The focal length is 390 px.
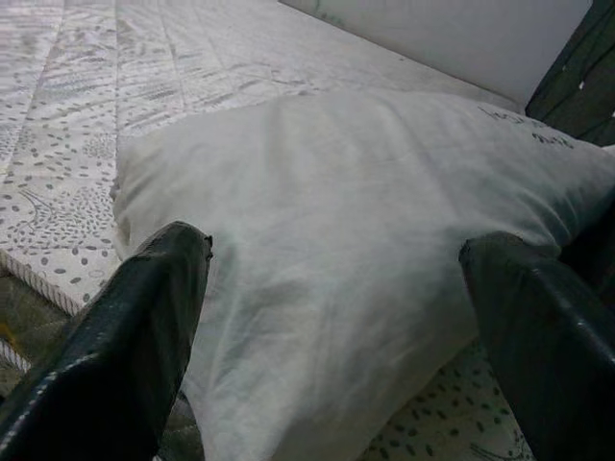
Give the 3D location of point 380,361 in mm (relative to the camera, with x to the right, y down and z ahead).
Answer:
(36, 65, 193)

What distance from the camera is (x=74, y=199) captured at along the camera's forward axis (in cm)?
40.4

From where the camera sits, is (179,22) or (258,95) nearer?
(258,95)

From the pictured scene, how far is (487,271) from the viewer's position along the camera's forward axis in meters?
0.09

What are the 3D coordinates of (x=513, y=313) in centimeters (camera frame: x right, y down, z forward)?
(4.2, 1.7, 7.9)

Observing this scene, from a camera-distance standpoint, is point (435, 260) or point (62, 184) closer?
point (435, 260)

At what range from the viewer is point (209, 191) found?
10.76 inches

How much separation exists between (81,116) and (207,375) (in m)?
0.46

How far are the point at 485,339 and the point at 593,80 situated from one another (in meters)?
0.94

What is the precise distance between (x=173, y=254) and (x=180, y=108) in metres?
0.59

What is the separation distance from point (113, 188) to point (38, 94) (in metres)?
0.23

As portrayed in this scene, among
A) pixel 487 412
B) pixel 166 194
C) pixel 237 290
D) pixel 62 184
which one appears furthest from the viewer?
pixel 62 184

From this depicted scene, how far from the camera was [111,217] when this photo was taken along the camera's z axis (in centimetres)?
40.1

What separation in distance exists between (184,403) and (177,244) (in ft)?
0.80

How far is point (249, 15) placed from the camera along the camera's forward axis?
117.9 cm

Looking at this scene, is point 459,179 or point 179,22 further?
point 179,22

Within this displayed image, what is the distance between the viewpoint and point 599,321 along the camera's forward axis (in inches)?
2.48

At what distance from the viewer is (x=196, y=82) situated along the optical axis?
707mm

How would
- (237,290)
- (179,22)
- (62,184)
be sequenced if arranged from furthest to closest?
(179,22), (62,184), (237,290)

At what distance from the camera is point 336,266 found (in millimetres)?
211

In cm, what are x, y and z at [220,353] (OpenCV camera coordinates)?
(-4.6, 6.6, 20.7)

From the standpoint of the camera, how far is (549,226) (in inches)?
14.13

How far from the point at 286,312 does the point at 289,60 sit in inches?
34.79
